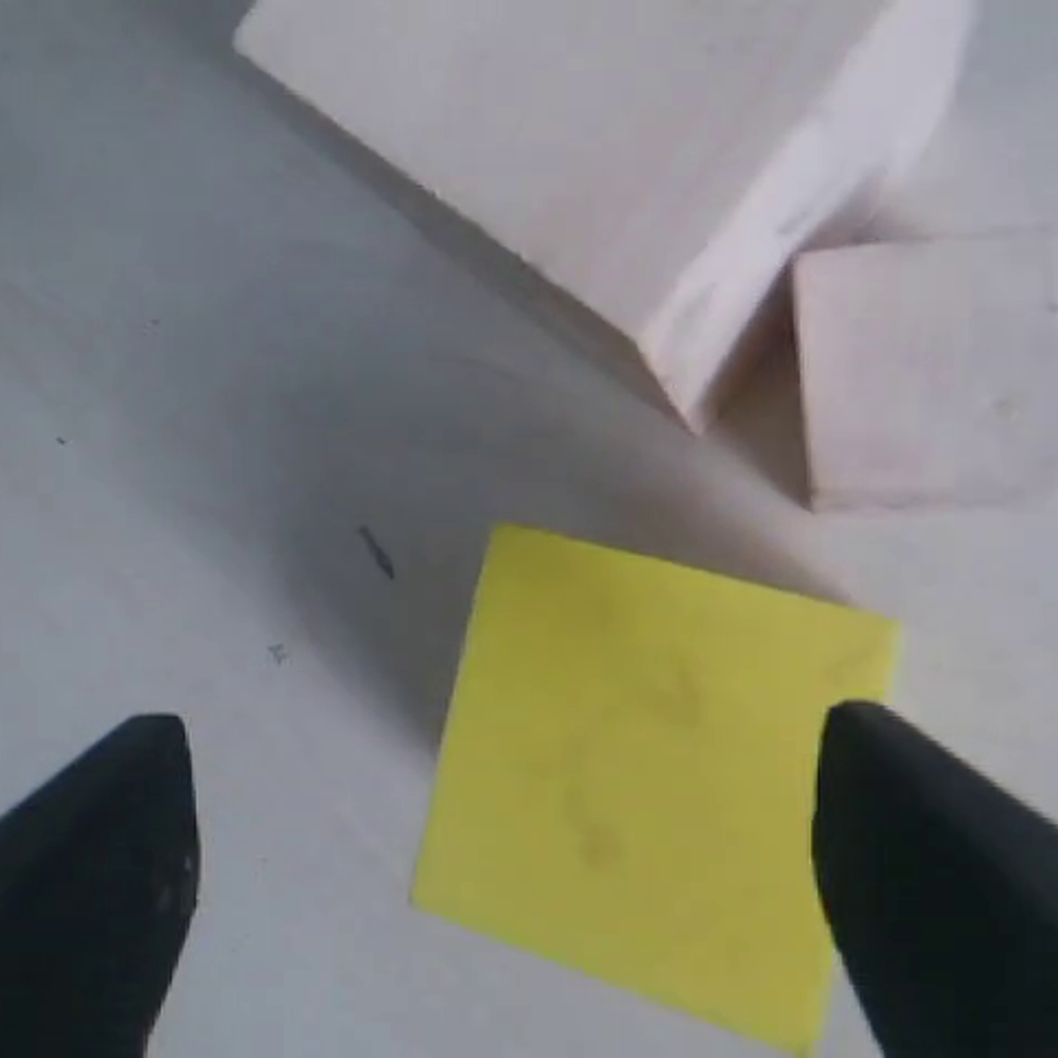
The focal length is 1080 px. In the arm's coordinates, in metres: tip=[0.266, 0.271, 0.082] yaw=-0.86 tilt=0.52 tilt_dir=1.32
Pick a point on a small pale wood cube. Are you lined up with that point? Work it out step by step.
Small pale wood cube: at (933, 384)
Spot straight below the gripper: (586, 732)
Offset right in the picture: about 0.050 m
Offset up in the picture: about 0.053 m
Picture right, in the arm's axes = (cos(yaw), sin(yaw)) = (cos(-0.86), sin(-0.86)) = (0.652, -0.758)
Picture up, in the arm's axes = (-sin(yaw), cos(yaw)) = (0.758, 0.652)
Move = offset right * picture right + offset up * picture up = 0.050 * (0.652, -0.758) + 0.053 * (0.758, 0.652) = (0.073, -0.003) m
Target = tip + move = (0.266, 0.271) + (0.073, -0.003) = (0.339, 0.268) m
Length of the move = sqrt(0.073^2 + (-0.003)^2) = 0.073 m
Lined up (within 0.02 m)? 0.073 >= 0.02, so no
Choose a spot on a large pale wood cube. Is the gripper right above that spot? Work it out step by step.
Large pale wood cube: at (651, 148)
Spot straight below the gripper: (586, 732)
Offset right in the picture: about 0.011 m
Offset up in the picture: about 0.080 m
Picture right, in the arm's axes = (cos(yaw), sin(yaw)) = (cos(-0.86), sin(-0.86)) = (0.652, -0.758)
Picture up, in the arm's axes = (-sin(yaw), cos(yaw)) = (0.758, 0.652)
Move = offset right * picture right + offset up * picture up = 0.011 * (0.652, -0.758) + 0.080 * (0.758, 0.652) = (0.068, 0.044) m
Target = tip + move = (0.266, 0.271) + (0.068, 0.044) = (0.334, 0.315) m
Length of the move = sqrt(0.068^2 + 0.044^2) = 0.081 m
Lined up (within 0.02 m)? 0.081 >= 0.02, so no
